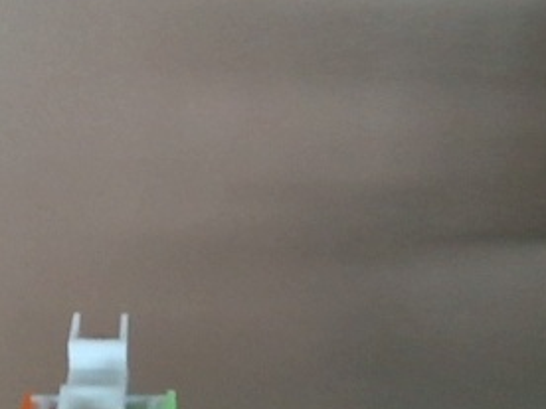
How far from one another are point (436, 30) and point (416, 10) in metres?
0.01

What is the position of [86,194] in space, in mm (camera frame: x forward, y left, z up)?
(316, 79, 4)

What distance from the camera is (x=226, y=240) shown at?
33.6cm

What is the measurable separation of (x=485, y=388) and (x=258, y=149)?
0.17 metres

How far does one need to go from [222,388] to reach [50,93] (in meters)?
0.16

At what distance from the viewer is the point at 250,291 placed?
13.62 inches

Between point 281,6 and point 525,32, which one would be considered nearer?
point 281,6

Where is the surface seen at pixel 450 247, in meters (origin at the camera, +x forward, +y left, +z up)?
(0.359, -0.078, -0.020)

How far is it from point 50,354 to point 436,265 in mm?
179

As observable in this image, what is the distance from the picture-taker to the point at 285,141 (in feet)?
1.07

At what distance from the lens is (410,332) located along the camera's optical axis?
37.0cm

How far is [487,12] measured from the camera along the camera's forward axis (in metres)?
0.33

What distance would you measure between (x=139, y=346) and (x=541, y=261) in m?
0.19

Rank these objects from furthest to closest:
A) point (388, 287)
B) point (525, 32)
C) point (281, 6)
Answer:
point (388, 287) → point (525, 32) → point (281, 6)

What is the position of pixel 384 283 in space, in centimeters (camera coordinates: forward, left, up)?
(35.9, -4.9, -3.6)

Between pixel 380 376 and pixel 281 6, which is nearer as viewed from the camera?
pixel 281 6

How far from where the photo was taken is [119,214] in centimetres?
32.2

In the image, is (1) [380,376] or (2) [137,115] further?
(1) [380,376]

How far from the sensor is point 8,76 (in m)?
0.29

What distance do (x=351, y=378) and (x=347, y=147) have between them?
11.3cm

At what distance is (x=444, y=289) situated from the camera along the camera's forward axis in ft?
1.20

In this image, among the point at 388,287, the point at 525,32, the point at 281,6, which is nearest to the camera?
the point at 281,6

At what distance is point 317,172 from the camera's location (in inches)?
13.17
